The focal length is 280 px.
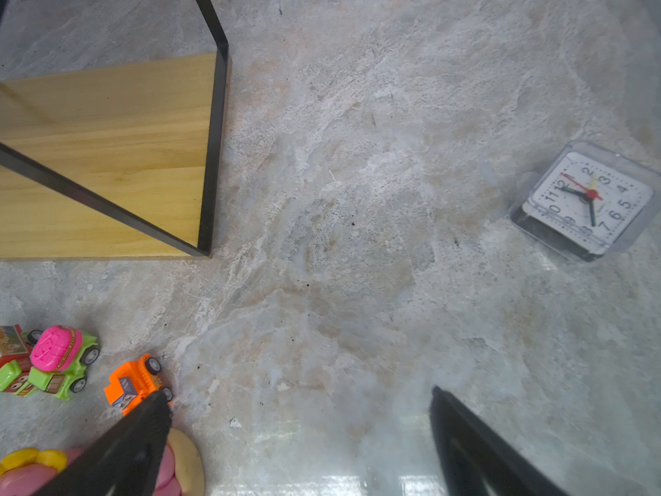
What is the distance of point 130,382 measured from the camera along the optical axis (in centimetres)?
18.1

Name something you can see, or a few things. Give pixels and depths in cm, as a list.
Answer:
- small clock (590, 201): 19.9 cm
- orange car (134, 382): 18.3 cm

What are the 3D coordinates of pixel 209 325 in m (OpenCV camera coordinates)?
(-0.098, 0.059, 0.214)

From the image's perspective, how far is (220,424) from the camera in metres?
0.197

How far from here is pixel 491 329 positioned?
0.207 m

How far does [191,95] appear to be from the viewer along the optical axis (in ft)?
0.841

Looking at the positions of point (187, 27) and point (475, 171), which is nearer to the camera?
point (475, 171)

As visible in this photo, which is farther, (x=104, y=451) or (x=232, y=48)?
(x=232, y=48)

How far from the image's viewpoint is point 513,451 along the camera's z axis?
0.070 meters

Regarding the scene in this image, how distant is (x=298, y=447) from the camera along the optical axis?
192 millimetres

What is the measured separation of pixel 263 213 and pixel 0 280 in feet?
0.868

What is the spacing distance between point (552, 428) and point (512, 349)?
0.045m

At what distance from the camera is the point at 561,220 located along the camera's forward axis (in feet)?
0.657

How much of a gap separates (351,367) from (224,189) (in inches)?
6.89

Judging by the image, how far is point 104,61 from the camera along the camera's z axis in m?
0.290

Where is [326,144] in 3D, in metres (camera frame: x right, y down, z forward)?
(-0.006, -0.087, 0.248)

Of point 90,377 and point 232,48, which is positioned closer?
point 90,377

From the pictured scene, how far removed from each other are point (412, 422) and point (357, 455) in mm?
43
